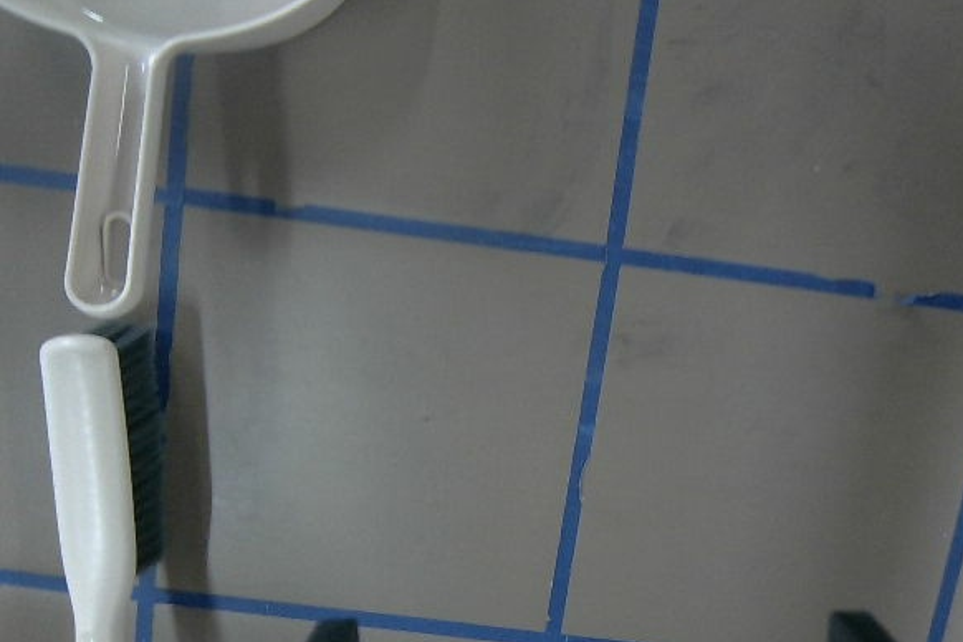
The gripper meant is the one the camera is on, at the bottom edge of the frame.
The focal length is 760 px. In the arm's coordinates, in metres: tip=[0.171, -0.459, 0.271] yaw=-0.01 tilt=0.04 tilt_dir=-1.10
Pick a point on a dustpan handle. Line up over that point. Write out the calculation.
Dustpan handle: pixel (126, 93)
Going straight down, the gripper lands at: (545, 391)
Error right in the picture ≈ -0.204 m
Error up in the picture ≈ 0.159 m
Picture right, in the arm's axes = (cos(yaw), sin(yaw)) = (cos(-0.01), sin(-0.01)) = (1.000, -0.010)
Picture up, in the arm's axes = (-sin(yaw), cos(yaw)) = (0.010, 1.000)
Move = error right * picture right + error up * picture up = -0.204 * (1.000, -0.010) + 0.159 * (0.010, 1.000) = (-0.202, 0.161) m
New position = tip + move = (0.171, -0.459) + (-0.202, 0.161) = (-0.031, -0.298) m
Length of the move = sqrt((-0.202)^2 + 0.161^2) = 0.258 m
Lined up already (within 0.02 m)? 0.258 >= 0.02, so no
